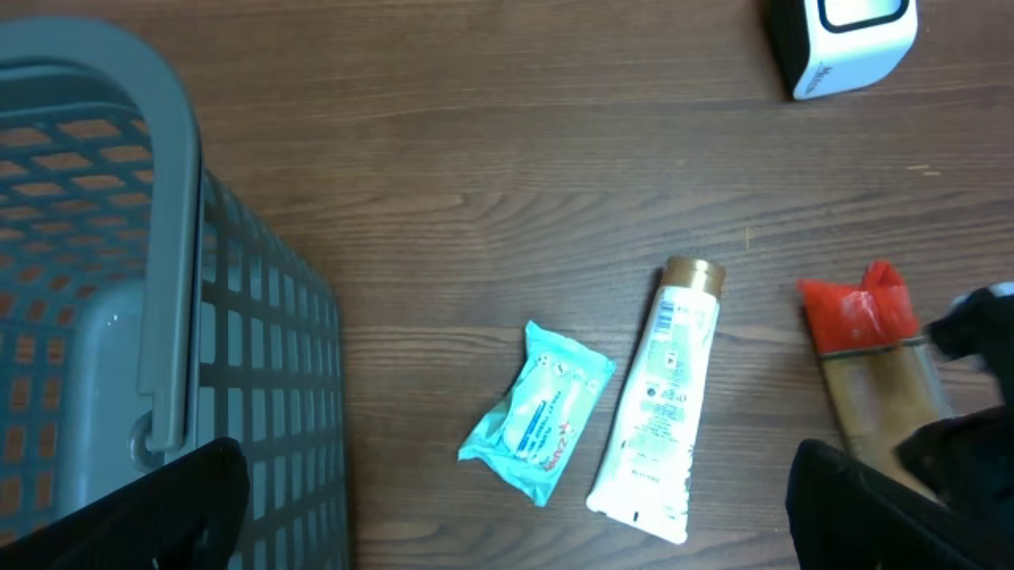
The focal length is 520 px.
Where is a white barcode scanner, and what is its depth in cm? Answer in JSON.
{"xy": [843, 40], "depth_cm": 41.5}
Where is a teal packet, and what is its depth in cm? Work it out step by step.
Pixel: (523, 437)
Edges: (502, 478), (574, 342)
Span in pixels = √((574 - 502)² + (478 - 342)²) = 154 px
Physical span ≈ 12.2 cm
Depth = focal length × physical span / span in pixels = 520 × 12.2 / 154 = 41.2 cm
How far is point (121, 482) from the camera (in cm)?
42.4
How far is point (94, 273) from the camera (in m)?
0.410
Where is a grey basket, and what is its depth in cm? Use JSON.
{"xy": [170, 350], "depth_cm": 16.9}
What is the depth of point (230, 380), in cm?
23.4
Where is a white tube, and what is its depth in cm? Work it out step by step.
Pixel: (642, 482)
Edges: (634, 526), (719, 266)
Span in pixels = √((719 - 634)² + (526 - 266)²) = 274 px
Physical span ≈ 21.2 cm
Depth = focal length × physical span / span in pixels = 520 × 21.2 / 274 = 40.2 cm
